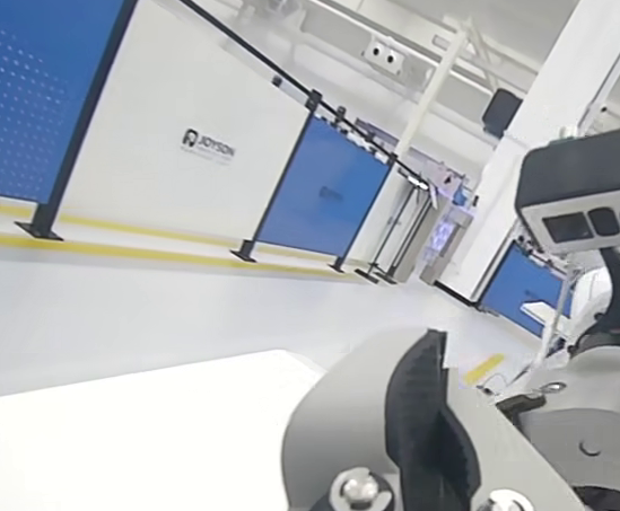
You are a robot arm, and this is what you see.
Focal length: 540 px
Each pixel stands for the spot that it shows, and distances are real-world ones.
Between point (208,32) and point (23,314), what's the distance?
Approximately 153 cm.

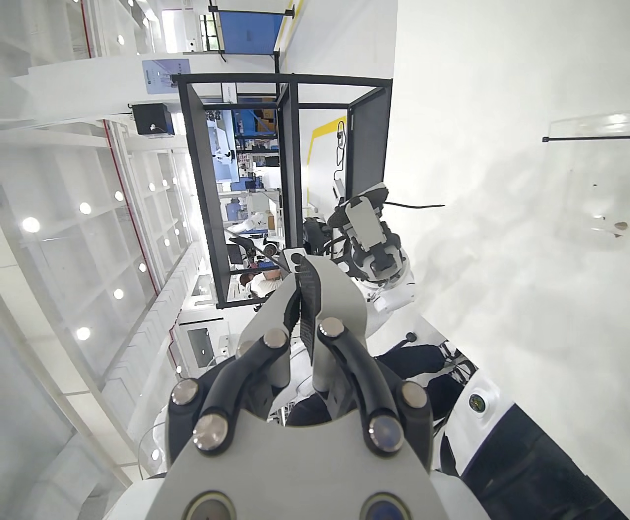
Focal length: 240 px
Between point (71,168) and point (227,59), what's the distance?
Approximately 264 cm.

